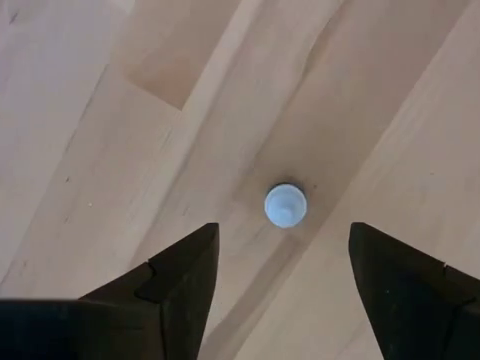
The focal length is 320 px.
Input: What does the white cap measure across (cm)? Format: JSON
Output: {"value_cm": 2.0}
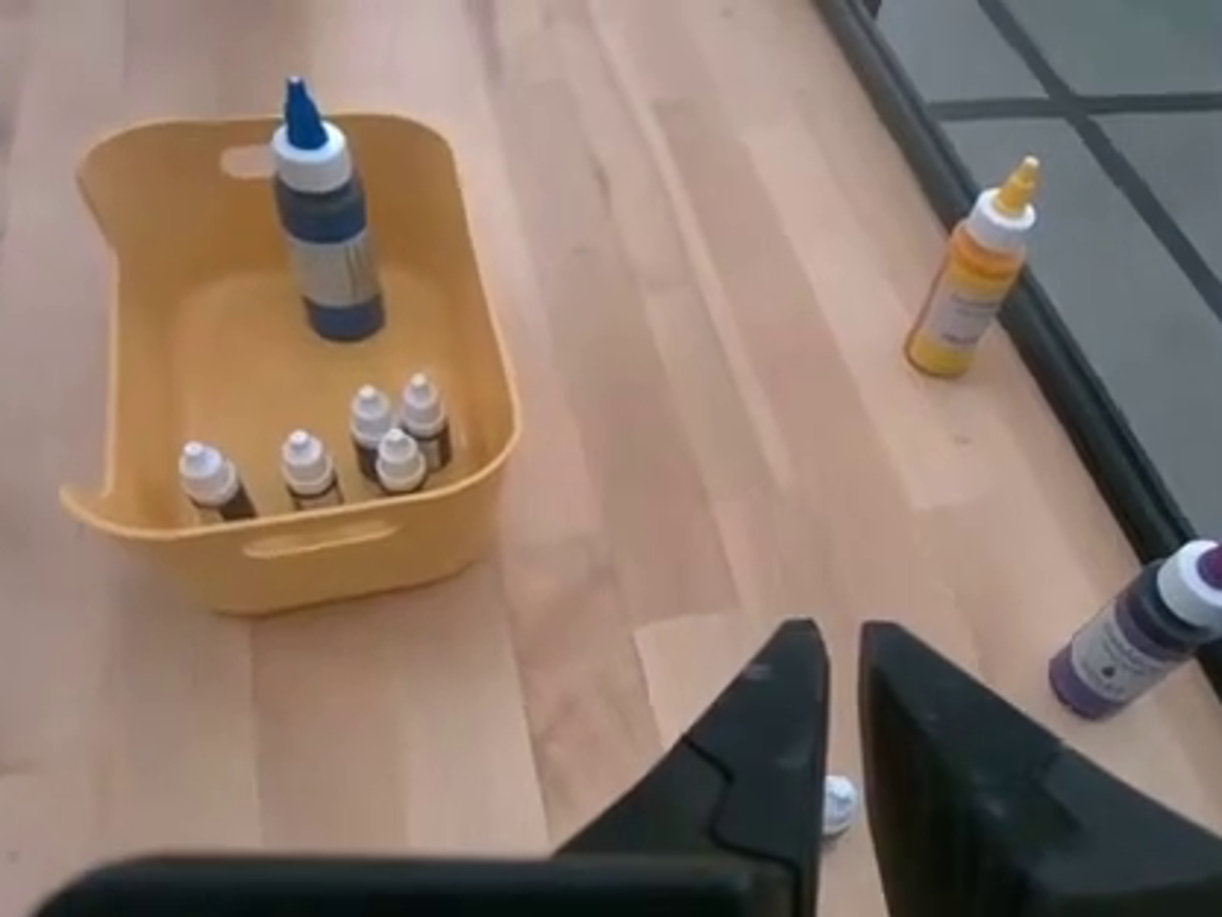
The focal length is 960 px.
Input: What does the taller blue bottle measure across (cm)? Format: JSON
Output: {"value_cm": 3.3}
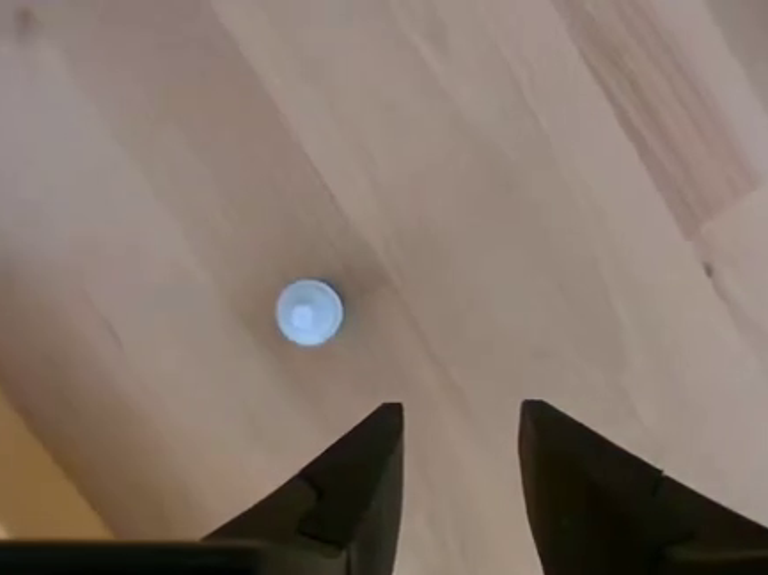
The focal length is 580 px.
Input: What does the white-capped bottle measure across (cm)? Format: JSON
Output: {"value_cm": 1.8}
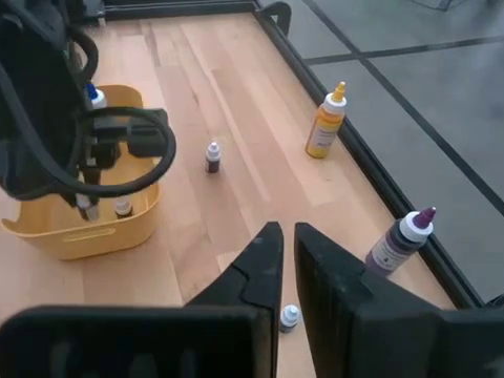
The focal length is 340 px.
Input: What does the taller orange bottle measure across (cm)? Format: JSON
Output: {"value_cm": 3.7}
